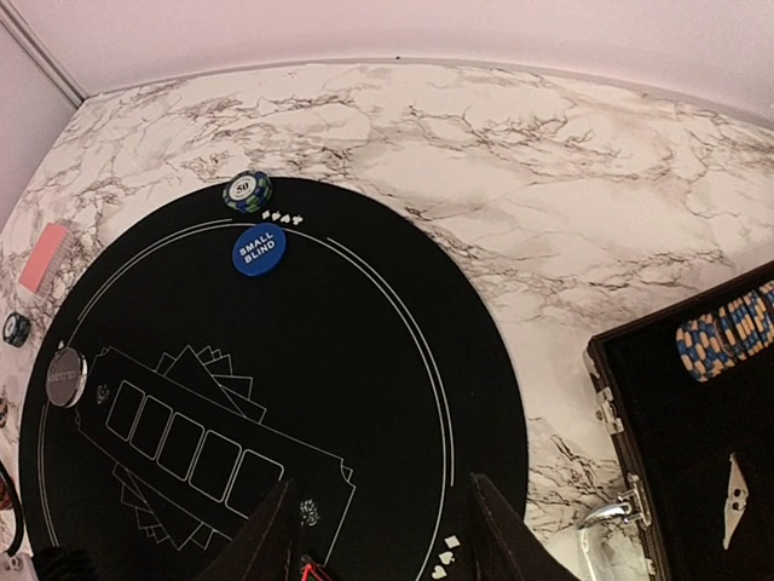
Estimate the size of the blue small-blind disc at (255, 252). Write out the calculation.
Real size ≈ 4.9 cm
Endpoints: (238, 270), (280, 228)
Size in the image = √((280 − 238)² + (270 − 228)²) = 59 px
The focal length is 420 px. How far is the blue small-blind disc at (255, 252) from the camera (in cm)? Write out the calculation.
Depth = focal length × real size ÷ size in the image = 420 × 4.9 ÷ 59 = 34.9 cm
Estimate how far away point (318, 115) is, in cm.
39.5
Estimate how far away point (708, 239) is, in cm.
25.5
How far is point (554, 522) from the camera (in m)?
0.21
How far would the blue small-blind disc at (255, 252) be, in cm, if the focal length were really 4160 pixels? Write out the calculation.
Depth = focal length × real size ÷ size in the image = 4160 × 4.9 ÷ 59 = 345.5 cm
